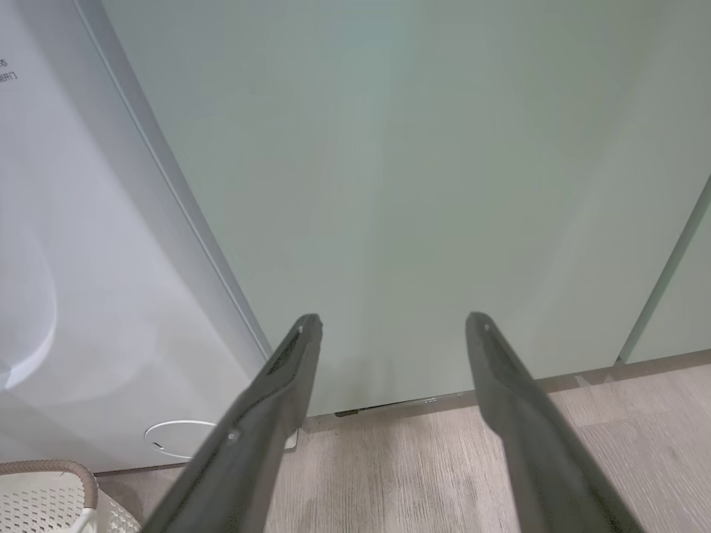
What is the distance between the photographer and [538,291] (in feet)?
1.178

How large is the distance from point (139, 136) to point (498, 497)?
0.539 meters

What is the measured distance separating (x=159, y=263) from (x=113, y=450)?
0.347 m

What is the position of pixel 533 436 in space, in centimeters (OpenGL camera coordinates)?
(3.5, -3.3, -6.6)

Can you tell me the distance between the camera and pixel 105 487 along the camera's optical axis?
1.780 ft

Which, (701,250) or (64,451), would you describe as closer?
(701,250)

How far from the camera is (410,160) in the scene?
0.884ft

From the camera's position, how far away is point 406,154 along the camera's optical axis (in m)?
0.267

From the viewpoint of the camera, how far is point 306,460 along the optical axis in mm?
522

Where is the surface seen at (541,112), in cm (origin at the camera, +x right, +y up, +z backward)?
(13.1, 10.9, -25.2)

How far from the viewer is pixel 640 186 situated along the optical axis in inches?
11.53

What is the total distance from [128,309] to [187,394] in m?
0.135

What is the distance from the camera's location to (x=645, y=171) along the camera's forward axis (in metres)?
0.284

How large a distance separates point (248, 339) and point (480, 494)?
36.1 cm

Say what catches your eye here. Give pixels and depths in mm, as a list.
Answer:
- washing machine (29, 260): 309 mm

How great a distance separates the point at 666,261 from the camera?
347 millimetres

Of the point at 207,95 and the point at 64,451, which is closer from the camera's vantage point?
the point at 207,95

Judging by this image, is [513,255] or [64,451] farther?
[64,451]
